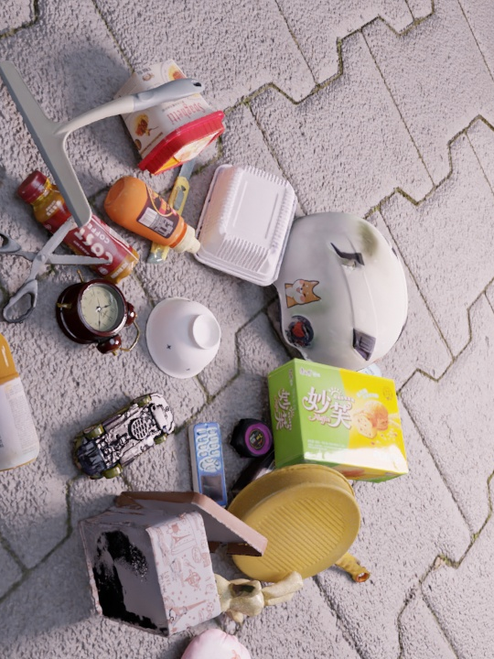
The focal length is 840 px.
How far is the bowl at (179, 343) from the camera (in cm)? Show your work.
Endpoints: (182, 297), (182, 378)
Physical size ≈ 11.4 cm
Apparent size = 378 − 297 = 81 px
Depth = focal length × physical size ÷ apparent size = 840 × 11.4 ÷ 81 = 118.2 cm
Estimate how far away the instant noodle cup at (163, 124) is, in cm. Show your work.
Endpoints: (151, 64), (190, 160)
Physical size ≈ 14.4 cm
Apparent size = √((190 − 151)² + (160 − 64)²) = 104 px
Depth = focal length × physical size ÷ apparent size = 840 × 14.4 ÷ 104 = 116.3 cm
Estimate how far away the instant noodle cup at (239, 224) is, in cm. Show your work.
Endpoints: (260, 169), (230, 275)
Physical size ≈ 16.4 cm
Apparent size = √((260 − 230)² + (275 − 169)²) = 110 px
Depth = focal length × physical size ÷ apparent size = 840 × 16.4 ÷ 110 = 125.2 cm
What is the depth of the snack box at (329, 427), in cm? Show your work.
Endpoints: (271, 423), (401, 423)
Physical size ≈ 19.8 cm
Apparent size = 401 − 271 = 130 px
Depth = focal length × physical size ÷ apparent size = 840 × 19.8 ÷ 130 = 127.9 cm
